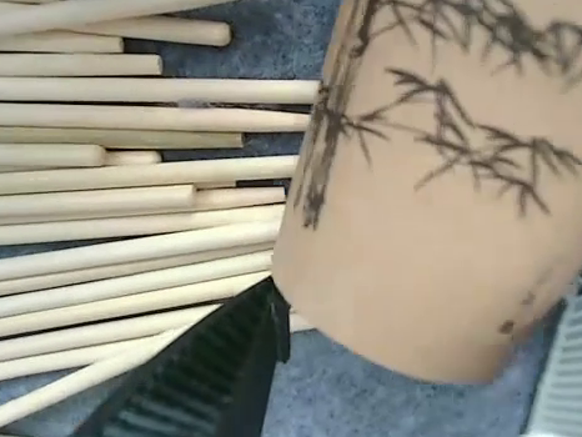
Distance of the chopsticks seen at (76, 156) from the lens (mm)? 140 mm.
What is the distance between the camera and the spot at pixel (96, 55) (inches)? 5.4 in.
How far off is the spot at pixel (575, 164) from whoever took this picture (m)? 0.078 m.
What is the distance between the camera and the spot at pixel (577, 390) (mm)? 87 mm.
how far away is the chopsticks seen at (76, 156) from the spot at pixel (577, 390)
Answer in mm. 118 mm.
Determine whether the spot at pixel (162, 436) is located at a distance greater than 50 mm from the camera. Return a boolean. True
